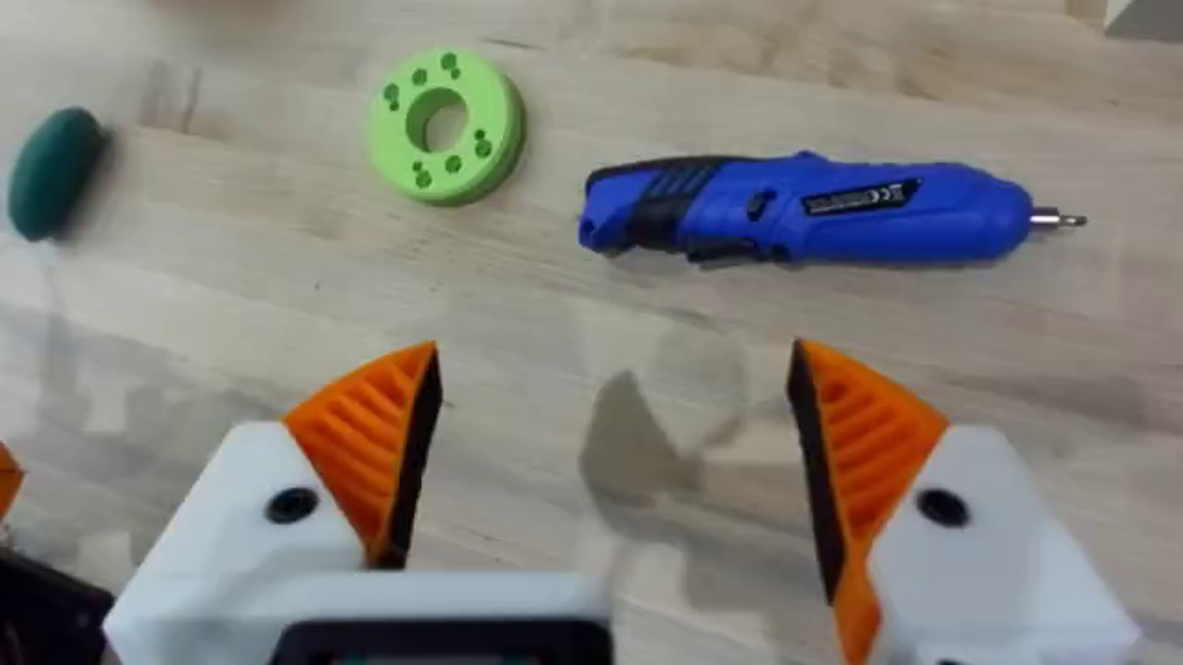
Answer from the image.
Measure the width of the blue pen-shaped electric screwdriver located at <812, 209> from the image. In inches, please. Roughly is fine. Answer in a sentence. A grasp on the blue pen-shaped electric screwdriver located at <812, 209> requires a jaw opening of about 2 in.
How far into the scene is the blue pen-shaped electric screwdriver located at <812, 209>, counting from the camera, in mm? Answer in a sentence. Relative to the camera, the blue pen-shaped electric screwdriver located at <812, 209> sits at a depth of 303 mm.
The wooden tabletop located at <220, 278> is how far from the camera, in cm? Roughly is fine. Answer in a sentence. The wooden tabletop located at <220, 278> is at a depth of 42 cm.
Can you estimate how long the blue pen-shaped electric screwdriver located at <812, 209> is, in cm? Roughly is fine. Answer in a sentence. At its longest, the blue pen-shaped electric screwdriver located at <812, 209> measures roughly 22 cm.
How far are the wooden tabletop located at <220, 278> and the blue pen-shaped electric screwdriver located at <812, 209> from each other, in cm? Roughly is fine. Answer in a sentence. The distance separating the wooden tabletop located at <220, 278> and the blue pen-shaped electric screwdriver located at <812, 209> is roughly 36 cm.
